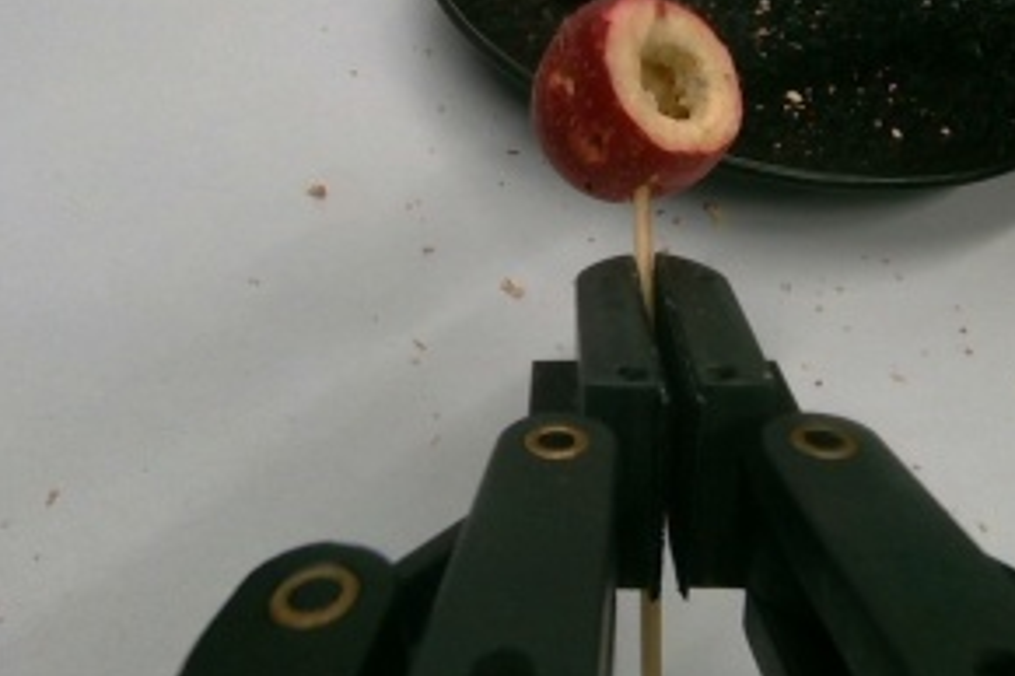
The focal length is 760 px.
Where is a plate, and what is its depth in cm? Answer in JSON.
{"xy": [908, 33], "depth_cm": 24.1}
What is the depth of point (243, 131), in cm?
19.3
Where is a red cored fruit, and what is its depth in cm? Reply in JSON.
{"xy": [635, 92], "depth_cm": 8.6}
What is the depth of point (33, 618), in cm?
11.8
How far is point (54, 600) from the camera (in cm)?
12.0
